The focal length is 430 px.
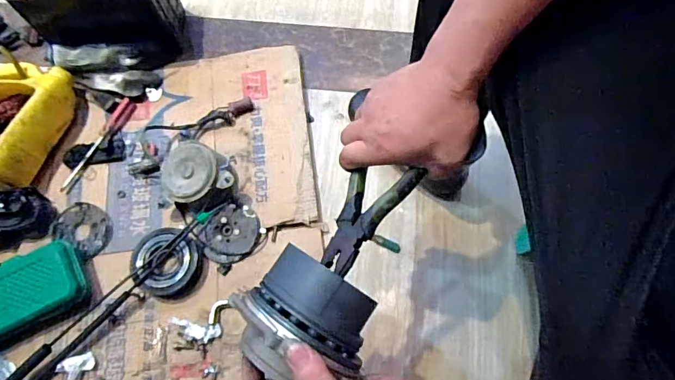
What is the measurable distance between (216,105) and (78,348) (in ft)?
1.514

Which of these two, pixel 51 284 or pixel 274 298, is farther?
pixel 51 284

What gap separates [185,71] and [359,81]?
0.336m

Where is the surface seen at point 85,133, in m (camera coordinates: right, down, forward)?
(-0.465, -0.105, 0.798)

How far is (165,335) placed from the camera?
26.34 inches

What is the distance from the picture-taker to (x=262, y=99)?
0.804 m

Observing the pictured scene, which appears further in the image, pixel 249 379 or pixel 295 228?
pixel 295 228

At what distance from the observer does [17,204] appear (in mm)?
691

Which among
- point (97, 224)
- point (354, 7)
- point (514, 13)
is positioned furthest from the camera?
point (354, 7)

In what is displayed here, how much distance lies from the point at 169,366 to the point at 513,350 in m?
0.516

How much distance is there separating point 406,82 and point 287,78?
492 mm

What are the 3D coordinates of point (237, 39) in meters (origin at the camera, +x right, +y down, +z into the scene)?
(-0.203, -0.306, 0.879)

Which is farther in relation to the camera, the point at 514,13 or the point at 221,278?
the point at 221,278

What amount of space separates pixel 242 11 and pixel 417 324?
711mm

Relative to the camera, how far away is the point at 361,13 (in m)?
0.904

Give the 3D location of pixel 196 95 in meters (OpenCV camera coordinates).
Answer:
(-0.268, -0.181, 0.823)

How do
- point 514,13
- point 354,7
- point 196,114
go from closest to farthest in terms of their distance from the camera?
point 514,13, point 196,114, point 354,7

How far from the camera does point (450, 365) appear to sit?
643 mm

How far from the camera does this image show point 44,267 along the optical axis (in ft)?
2.161

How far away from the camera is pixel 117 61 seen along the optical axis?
0.805 m

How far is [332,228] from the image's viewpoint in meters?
0.726

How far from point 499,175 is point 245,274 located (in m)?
0.470

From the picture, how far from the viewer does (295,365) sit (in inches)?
11.70
